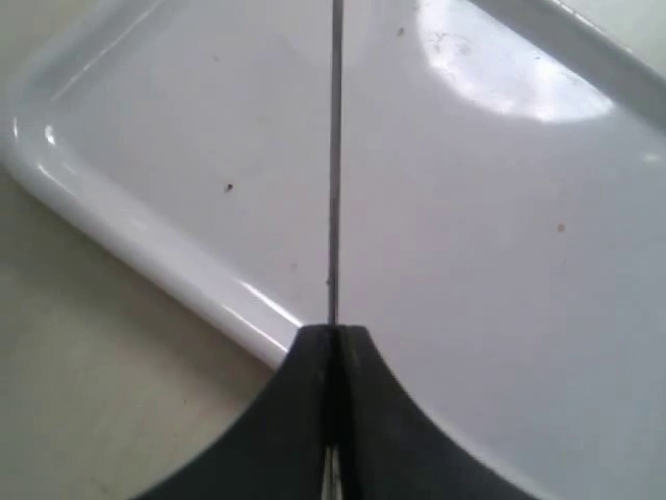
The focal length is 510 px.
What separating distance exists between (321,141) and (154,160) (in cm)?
5.9

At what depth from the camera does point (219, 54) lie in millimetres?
194

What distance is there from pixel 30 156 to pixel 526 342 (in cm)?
17.5

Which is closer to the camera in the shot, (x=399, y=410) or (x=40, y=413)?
(x=399, y=410)

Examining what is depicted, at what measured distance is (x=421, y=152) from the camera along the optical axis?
197 mm

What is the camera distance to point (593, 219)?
202 mm

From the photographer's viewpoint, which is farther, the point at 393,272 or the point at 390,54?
the point at 390,54

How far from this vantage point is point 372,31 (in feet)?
0.69

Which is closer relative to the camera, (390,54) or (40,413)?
(40,413)

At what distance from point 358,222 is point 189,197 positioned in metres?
0.06

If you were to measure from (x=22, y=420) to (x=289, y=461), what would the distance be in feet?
0.38

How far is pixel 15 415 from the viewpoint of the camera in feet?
0.48

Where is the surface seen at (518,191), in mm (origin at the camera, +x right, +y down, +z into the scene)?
(73, -14, 199)

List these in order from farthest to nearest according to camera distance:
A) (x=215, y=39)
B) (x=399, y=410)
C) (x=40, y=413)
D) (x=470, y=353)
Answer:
(x=215, y=39)
(x=470, y=353)
(x=40, y=413)
(x=399, y=410)

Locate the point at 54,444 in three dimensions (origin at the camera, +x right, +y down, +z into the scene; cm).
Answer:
(-7.7, 6.1, 14.5)

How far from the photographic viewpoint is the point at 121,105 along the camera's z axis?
0.18 metres

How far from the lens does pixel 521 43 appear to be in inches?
8.79

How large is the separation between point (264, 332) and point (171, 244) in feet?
0.14

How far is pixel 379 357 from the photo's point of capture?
3.92 inches

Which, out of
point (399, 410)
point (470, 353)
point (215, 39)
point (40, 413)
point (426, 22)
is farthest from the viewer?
point (426, 22)

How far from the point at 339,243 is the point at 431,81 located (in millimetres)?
80

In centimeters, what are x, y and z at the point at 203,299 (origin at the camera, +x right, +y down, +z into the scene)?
(-4.0, 2.3, 16.0)

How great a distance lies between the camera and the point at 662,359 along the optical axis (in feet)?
0.62
